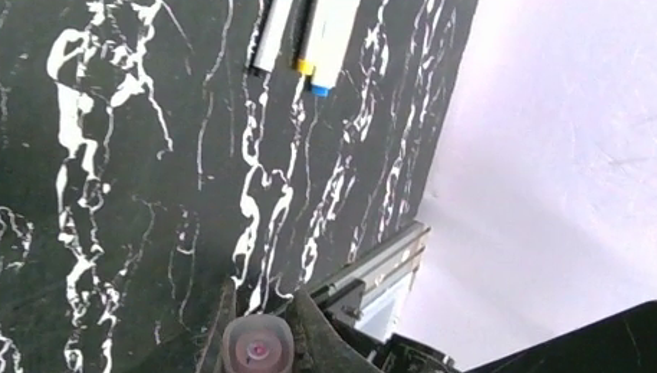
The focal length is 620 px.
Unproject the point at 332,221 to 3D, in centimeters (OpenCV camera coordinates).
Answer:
(0.2, 2.9, 52.5)

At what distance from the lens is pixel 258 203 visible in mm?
402

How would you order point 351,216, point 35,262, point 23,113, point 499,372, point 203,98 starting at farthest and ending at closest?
point 351,216
point 203,98
point 35,262
point 23,113
point 499,372

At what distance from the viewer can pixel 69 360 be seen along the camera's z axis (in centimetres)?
28.7

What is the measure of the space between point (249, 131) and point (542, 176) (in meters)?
0.457

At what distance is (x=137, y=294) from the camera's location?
1.043 ft

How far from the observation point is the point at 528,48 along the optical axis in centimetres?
70.1

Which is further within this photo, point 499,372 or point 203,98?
point 203,98

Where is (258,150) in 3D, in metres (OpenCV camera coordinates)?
(-0.044, -0.022, 0.379)

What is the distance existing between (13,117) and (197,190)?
13.0 centimetres

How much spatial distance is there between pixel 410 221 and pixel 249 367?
64.8 centimetres

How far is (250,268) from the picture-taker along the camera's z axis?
424 millimetres

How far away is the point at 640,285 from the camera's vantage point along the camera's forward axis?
2.292 ft

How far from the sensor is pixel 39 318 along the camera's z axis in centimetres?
26.0

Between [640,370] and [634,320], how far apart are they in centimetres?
1.4

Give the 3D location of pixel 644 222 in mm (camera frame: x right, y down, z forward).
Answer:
(330, 39, 685)

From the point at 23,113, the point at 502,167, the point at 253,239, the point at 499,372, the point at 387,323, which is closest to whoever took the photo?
the point at 499,372

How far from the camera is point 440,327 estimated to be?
82.0 cm

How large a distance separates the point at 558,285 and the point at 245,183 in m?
0.493

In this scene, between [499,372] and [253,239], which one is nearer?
[499,372]

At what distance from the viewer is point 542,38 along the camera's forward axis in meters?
0.693

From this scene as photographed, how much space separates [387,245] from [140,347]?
0.391m
